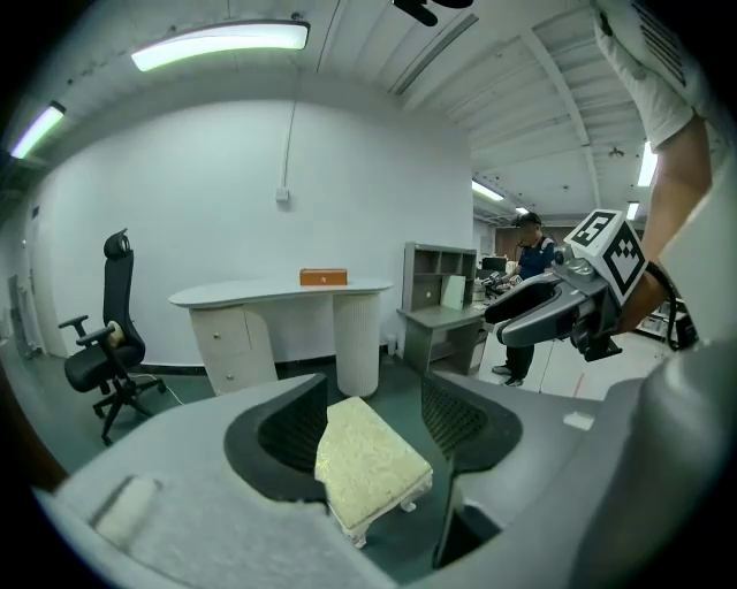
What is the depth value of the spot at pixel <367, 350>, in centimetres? 97.4 centimetres
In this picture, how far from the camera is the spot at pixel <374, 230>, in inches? 53.1 inches
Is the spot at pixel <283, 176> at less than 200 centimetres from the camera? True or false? true
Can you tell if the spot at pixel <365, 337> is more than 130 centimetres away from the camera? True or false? false
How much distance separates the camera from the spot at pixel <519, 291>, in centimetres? 19.8 centimetres
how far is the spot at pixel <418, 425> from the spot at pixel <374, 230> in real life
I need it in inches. 54.3 inches
